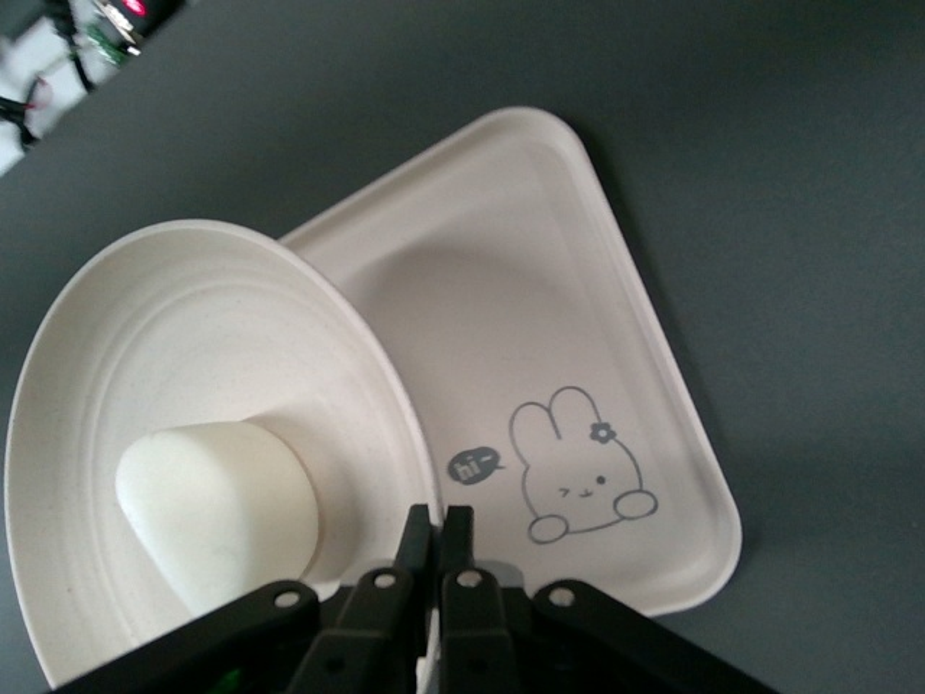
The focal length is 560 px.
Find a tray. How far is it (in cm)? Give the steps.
Location: (580, 291)
Endpoints: (412, 159), (683, 608)
Size in the image = √((683 - 412)² + (608 - 159)²) = 524 px
True size ≈ 23.1 cm
Distance from the camera = focal length · true size / size in the image = 560 · 23.1 / 524 = 24.7 cm
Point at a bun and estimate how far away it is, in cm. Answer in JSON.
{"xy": [217, 512], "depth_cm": 15.0}
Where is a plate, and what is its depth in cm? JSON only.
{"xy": [175, 318], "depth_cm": 18.6}
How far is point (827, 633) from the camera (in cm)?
21.4
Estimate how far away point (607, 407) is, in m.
0.237
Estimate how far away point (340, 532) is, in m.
0.177
